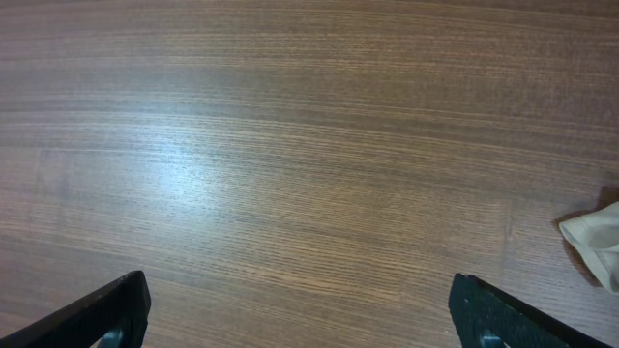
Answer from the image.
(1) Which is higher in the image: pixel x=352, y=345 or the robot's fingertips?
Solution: The robot's fingertips
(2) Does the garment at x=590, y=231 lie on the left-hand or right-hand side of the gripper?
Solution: Right
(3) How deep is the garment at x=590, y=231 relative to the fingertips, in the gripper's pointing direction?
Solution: 12.4 cm
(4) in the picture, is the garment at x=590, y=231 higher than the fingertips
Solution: Yes
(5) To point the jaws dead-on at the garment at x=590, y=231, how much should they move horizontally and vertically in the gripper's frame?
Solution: 21.3 cm to the right, 6.6 cm down
